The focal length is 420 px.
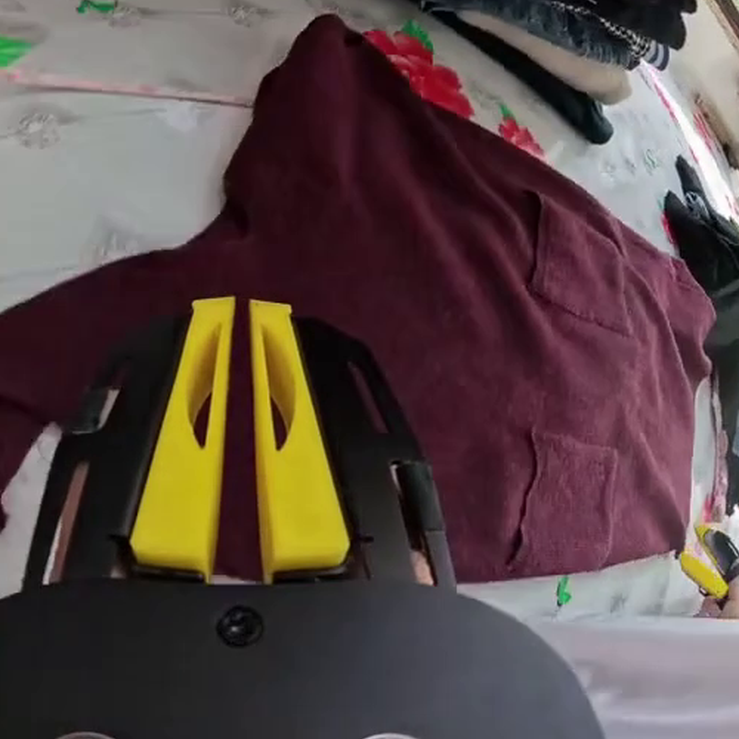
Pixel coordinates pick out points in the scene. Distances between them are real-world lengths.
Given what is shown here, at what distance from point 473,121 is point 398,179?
17.8 centimetres

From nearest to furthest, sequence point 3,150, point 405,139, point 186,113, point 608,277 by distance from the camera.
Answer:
point 3,150, point 186,113, point 405,139, point 608,277

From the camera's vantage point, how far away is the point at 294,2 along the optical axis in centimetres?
36.8

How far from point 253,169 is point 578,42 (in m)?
0.55

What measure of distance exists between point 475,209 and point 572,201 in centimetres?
20.1

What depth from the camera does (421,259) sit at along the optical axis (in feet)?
1.25

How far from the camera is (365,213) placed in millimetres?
350

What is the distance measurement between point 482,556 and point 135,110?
0.52m

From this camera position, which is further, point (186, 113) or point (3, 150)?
point (186, 113)

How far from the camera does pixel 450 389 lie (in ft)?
1.28

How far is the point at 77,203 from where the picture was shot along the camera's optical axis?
0.24 m

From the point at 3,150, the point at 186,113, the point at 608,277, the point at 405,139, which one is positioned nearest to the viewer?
the point at 3,150

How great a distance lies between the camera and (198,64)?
297mm

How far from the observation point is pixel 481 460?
1.323ft

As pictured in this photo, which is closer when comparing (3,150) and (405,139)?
(3,150)

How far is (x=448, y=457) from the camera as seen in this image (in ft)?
1.26

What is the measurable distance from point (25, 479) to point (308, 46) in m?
0.45

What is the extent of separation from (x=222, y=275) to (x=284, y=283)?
4.9 centimetres

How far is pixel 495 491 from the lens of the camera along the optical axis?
1.343 ft

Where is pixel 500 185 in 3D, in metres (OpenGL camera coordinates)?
(0.159, 0.200, -0.445)

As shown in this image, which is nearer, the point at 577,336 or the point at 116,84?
the point at 116,84

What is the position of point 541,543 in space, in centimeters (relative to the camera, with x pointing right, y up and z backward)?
(19.9, -19.2, -44.1)

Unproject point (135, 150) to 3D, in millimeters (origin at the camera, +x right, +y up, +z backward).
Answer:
(-180, 175, -264)
